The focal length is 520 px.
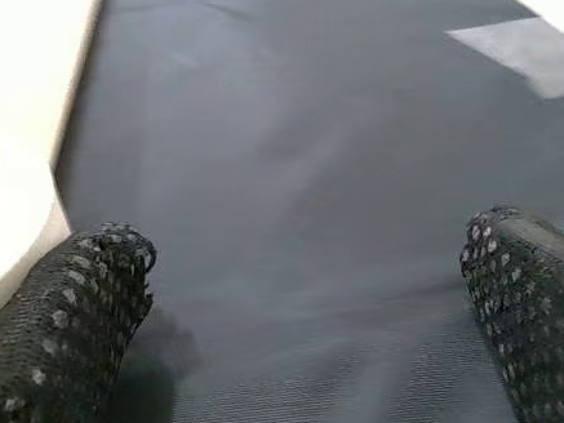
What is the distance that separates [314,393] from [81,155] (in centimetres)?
10.8

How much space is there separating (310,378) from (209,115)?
10.2cm

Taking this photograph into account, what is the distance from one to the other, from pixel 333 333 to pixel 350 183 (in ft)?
0.162

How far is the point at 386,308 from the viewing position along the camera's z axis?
0.112m

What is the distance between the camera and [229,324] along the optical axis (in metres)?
0.111

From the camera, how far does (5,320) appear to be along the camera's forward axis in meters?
0.061

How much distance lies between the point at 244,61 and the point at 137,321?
0.134 m

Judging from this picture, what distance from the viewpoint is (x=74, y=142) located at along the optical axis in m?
0.166

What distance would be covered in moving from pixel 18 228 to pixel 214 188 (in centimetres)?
7.6

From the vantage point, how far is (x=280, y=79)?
18.7 cm

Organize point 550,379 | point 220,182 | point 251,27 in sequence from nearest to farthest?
1. point 550,379
2. point 220,182
3. point 251,27

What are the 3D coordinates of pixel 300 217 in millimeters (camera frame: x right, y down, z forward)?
(5, 2, 135)

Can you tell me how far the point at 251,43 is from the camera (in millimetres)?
208

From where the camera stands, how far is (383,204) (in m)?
0.137

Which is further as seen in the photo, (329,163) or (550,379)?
(329,163)

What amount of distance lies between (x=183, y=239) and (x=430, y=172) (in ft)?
0.230

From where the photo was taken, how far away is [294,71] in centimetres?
19.0

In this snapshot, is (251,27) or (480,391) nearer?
(480,391)

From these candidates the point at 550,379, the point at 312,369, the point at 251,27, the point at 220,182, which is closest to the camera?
the point at 550,379

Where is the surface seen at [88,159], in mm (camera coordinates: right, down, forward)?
(-61, -16, 160)

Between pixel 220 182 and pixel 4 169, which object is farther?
pixel 220 182

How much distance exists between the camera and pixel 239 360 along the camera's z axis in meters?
0.104

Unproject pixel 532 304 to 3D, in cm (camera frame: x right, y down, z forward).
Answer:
(3.8, 1.4, 7.9)
